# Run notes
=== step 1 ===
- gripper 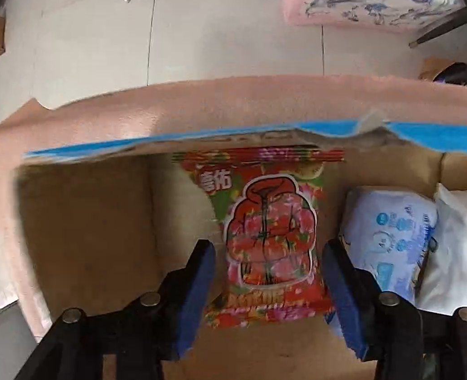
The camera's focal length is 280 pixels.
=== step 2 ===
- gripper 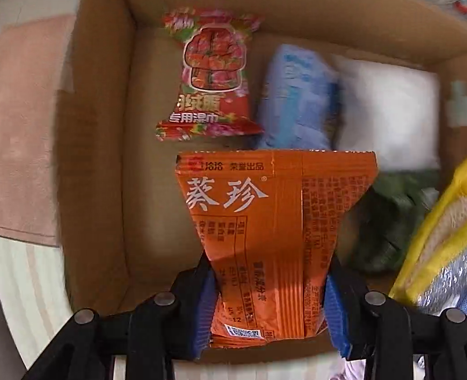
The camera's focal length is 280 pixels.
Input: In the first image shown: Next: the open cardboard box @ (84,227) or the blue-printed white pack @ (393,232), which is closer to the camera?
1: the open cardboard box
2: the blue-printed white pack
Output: 1
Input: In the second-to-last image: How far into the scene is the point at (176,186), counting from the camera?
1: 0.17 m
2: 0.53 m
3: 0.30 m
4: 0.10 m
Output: 1
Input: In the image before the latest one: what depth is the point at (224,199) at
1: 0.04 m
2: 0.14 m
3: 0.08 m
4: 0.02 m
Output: 2
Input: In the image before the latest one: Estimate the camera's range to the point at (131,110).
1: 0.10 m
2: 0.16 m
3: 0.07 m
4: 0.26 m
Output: 3
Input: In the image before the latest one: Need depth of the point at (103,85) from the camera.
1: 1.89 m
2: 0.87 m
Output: 2
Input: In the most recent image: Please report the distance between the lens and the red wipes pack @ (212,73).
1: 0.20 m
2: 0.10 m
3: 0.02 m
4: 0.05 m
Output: 1
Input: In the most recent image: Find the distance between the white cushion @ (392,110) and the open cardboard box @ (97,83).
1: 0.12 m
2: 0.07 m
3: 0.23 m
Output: 3
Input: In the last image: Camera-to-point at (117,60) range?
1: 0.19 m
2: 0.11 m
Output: 1
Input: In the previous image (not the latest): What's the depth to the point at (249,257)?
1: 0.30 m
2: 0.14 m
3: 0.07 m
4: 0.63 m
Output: 2
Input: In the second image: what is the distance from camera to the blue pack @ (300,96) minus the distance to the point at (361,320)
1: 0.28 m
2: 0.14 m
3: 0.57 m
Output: 2
